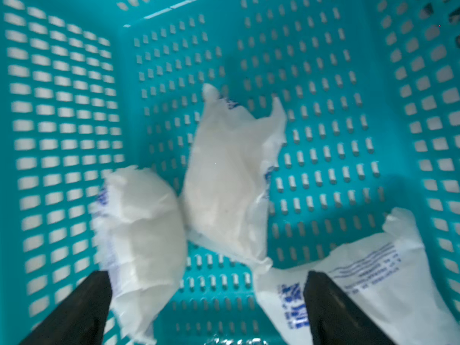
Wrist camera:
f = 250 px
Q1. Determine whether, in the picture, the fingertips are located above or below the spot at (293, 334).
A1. above

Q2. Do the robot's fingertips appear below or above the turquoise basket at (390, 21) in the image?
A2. below

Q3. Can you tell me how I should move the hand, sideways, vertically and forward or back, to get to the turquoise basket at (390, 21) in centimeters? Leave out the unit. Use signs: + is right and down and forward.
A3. 11.6, -7.9, 11.1

